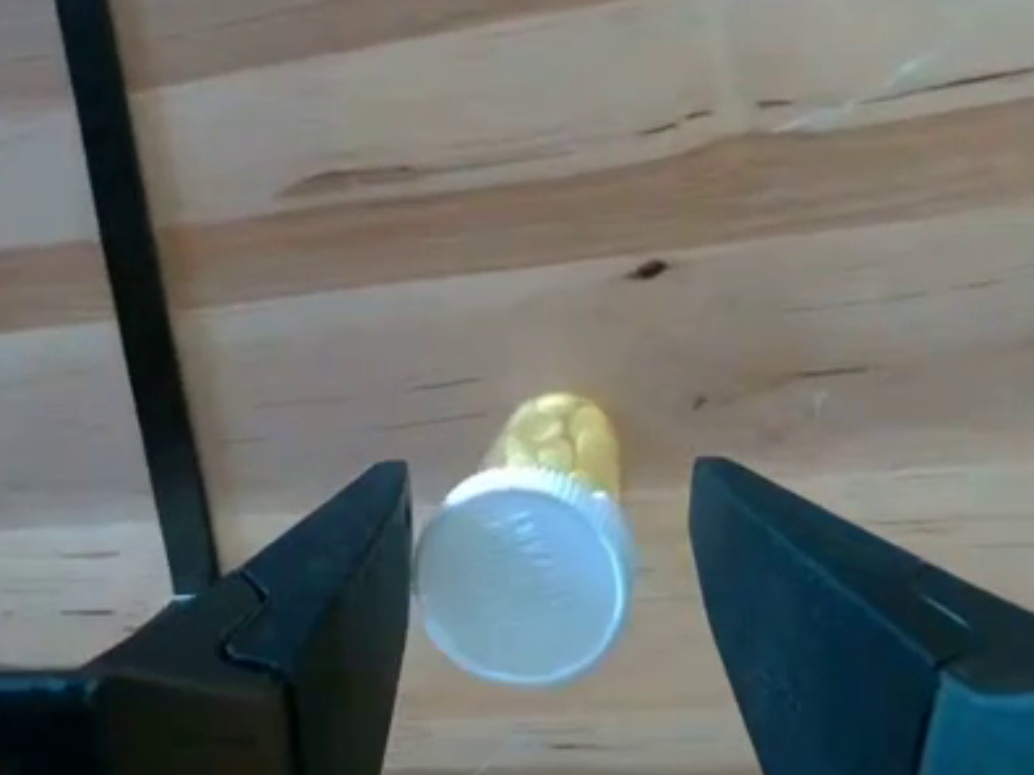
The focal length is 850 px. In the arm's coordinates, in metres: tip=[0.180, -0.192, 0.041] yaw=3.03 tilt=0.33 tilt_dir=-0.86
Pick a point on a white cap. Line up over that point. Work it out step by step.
White cap: pixel (528, 546)
Where the gripper would land: (564, 494)
Offset right in the image: about -0.004 m
Offset up in the image: about -0.004 m
Image right, in the arm's axes = (cos(yaw), sin(yaw)) = (cos(3.03), sin(3.03)) = (-0.994, 0.111)
Image up, in the arm's axes = (-sin(yaw), cos(yaw)) = (-0.111, -0.994)
Move = offset right * image right + offset up * image up = -0.004 * (-0.994, 0.111) + (-0.004) * (-0.111, -0.994) = (0.004, 0.004) m
Target = tip + move = (0.180, -0.192) + (0.004, 0.004) = (0.184, -0.188) m
Distance to move = sqrt(0.004^2 + 0.004^2) = 0.006 m
Lined up before moving (within 0.02 m)? 0.006 < 0.02, so yes
